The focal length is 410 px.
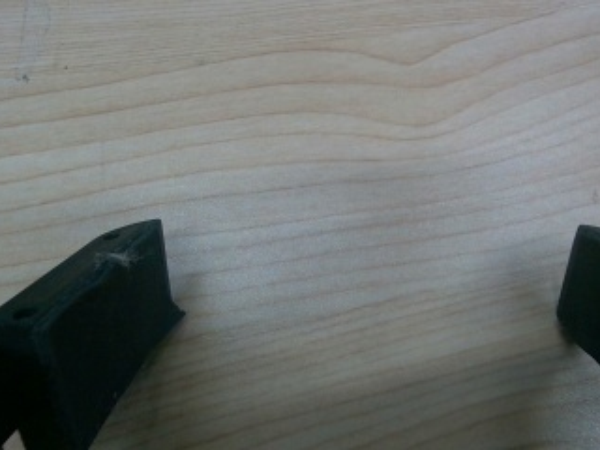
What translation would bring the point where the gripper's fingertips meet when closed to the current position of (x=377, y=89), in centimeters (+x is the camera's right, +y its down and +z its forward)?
(0.6, -4.8, 1.1)

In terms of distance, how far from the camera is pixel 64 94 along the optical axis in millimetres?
126

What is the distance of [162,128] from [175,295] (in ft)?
0.165

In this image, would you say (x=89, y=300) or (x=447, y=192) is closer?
(x=89, y=300)

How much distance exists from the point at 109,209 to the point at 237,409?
6.1 centimetres

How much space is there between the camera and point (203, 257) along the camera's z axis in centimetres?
10.2

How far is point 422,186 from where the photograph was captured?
108mm

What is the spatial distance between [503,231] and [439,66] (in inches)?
2.29

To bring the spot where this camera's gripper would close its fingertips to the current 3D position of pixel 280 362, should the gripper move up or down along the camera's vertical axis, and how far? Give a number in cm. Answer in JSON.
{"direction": "down", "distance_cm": 2.4}

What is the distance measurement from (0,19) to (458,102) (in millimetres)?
153

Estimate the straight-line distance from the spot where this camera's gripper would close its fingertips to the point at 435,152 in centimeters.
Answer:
3.4

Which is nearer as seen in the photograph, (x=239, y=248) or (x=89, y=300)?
(x=89, y=300)

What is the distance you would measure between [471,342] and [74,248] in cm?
9.9

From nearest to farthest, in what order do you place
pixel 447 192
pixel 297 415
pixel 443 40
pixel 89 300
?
pixel 89 300 < pixel 297 415 < pixel 447 192 < pixel 443 40

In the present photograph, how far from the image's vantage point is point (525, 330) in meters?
0.090

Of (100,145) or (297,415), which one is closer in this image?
(297,415)

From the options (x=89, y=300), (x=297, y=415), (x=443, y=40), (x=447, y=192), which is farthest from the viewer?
(x=443, y=40)

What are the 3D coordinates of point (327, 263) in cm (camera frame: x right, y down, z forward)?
(0.7, 0.9, 10.0)

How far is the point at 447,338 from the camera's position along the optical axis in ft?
0.298

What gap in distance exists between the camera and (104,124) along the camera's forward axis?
12.1cm

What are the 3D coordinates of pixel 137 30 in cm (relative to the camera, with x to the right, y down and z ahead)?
(-5.4, -6.4, 13.7)

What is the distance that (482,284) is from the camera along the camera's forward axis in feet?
0.314

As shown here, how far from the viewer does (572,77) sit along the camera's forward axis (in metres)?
0.122

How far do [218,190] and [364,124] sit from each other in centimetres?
4.6

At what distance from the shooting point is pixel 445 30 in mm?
132

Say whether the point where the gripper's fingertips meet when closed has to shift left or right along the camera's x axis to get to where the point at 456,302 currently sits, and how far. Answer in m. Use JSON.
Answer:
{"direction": "right", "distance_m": 0.020}

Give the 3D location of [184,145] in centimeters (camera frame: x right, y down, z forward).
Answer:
(-3.2, -2.3, 11.7)
